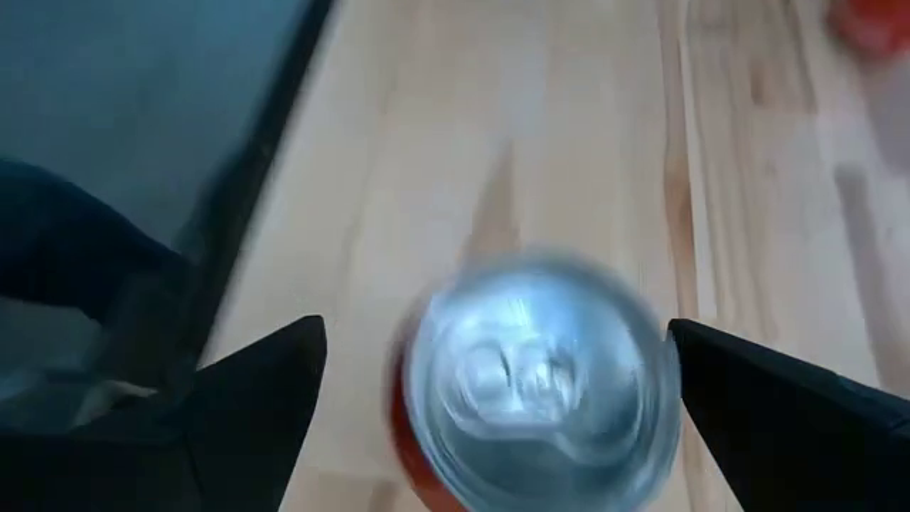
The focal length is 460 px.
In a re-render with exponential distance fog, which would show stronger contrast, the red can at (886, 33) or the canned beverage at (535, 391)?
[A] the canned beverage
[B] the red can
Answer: A
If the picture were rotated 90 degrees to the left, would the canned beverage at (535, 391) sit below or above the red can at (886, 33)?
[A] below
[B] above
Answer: A
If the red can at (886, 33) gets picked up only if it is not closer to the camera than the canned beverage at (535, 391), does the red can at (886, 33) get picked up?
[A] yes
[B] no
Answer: A
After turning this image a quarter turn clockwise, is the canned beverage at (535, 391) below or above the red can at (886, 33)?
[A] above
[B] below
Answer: A
